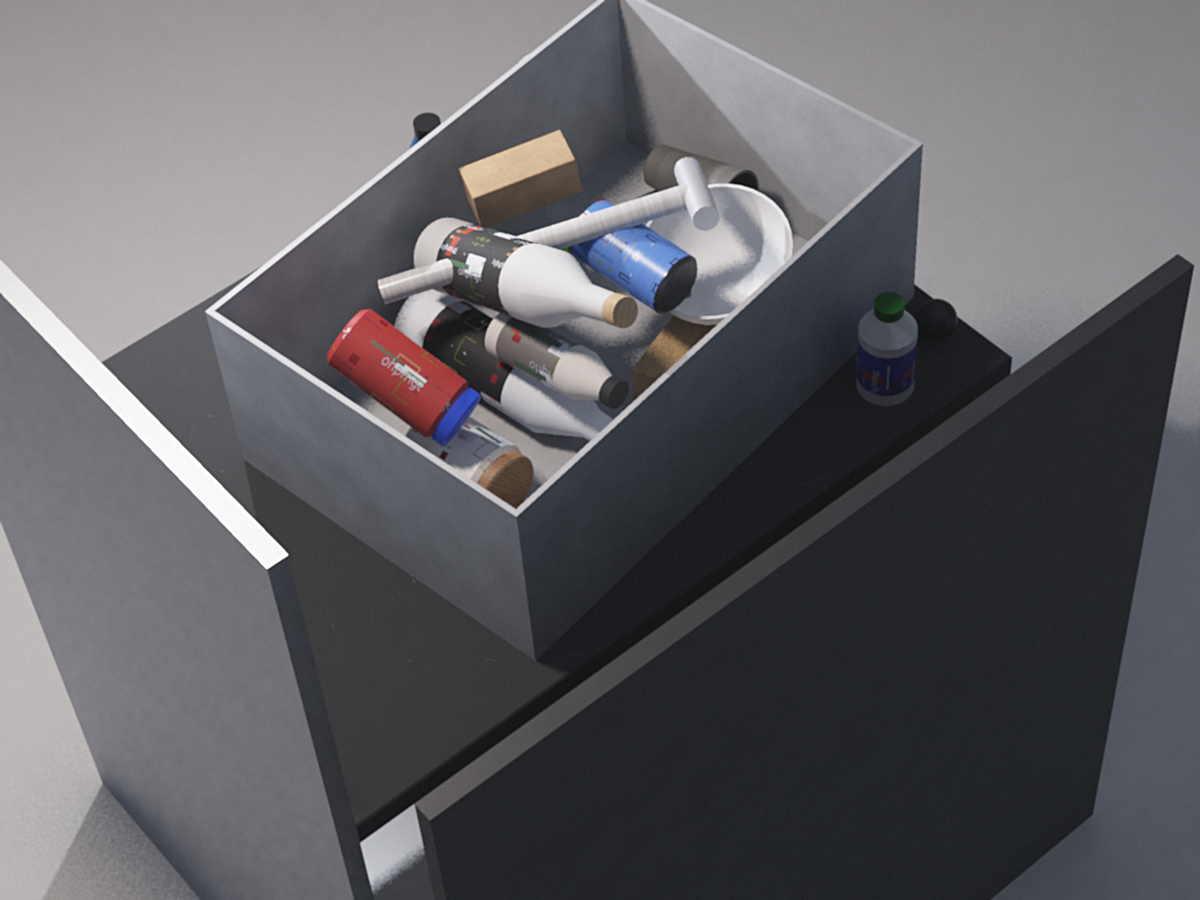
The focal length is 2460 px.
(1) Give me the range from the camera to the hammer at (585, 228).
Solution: Relative to the camera, the hammer at (585, 228) sits at a depth of 2.43 m.
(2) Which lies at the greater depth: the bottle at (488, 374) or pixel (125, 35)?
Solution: Checking the bottle at (488, 374) against pixel (125, 35), the farther from the camera turns out to be pixel (125, 35).
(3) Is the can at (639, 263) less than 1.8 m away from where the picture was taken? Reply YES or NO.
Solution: NO
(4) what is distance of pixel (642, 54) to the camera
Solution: From where the picture was taken, pixel (642, 54) is about 2.65 m away.
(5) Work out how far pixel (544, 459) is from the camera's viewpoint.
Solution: Relative to the camera, pixel (544, 459) sits at a depth of 2.48 m.
